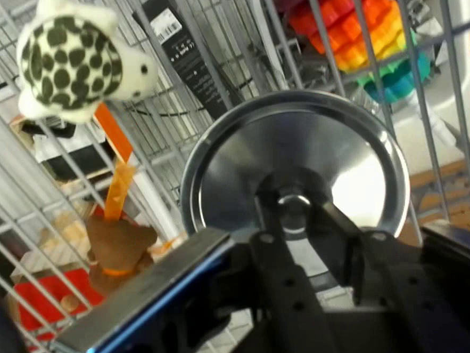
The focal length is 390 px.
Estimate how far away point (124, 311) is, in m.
0.091
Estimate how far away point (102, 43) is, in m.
0.188
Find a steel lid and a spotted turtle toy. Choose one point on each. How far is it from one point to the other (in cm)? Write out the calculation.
Steel lid: pixel (301, 131), depth: about 17.9 cm
Spotted turtle toy: pixel (81, 67), depth: about 18.5 cm
Offset in the image plane: about 10.8 cm
Depth offset = 18.5 - 17.9 = 0.6 cm
Distance = sqrt(offset in the image plane^2 + depth offset^2) = sqrt(10.8^2 + 0.6^2) = 10.8 cm
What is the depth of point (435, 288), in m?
0.095
